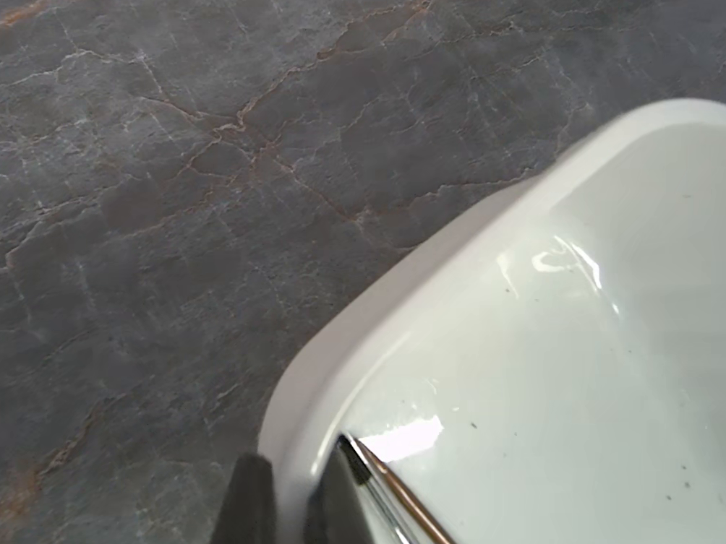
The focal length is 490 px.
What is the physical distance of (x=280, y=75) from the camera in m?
0.215

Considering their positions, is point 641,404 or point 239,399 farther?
point 641,404

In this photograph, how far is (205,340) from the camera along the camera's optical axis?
0.587 ft

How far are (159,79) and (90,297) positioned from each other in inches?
3.62

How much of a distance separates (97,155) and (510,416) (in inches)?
6.99

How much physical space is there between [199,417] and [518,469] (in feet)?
0.358

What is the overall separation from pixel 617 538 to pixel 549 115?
6.92 inches

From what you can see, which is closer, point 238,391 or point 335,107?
point 238,391

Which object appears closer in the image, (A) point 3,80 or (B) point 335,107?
(A) point 3,80

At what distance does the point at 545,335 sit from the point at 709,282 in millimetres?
53

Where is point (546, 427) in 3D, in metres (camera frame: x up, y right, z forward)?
(-0.049, 0.061, 0.191)

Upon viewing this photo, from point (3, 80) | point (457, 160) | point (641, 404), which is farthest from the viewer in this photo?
point (457, 160)

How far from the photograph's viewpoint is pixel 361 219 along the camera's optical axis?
0.700 feet

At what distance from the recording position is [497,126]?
0.831ft

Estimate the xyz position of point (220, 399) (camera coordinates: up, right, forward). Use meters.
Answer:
(-0.043, -0.052, 0.177)

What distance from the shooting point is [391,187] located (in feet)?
0.731

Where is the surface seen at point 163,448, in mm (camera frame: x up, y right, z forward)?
(-57, -70, 167)

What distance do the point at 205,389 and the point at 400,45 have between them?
18.0 centimetres

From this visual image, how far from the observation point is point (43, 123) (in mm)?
171

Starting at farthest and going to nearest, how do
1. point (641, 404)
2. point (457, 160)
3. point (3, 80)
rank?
point (457, 160)
point (641, 404)
point (3, 80)

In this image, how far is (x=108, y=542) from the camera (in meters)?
0.155

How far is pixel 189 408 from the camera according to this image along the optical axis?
0.565 ft

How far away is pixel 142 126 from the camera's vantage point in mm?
186
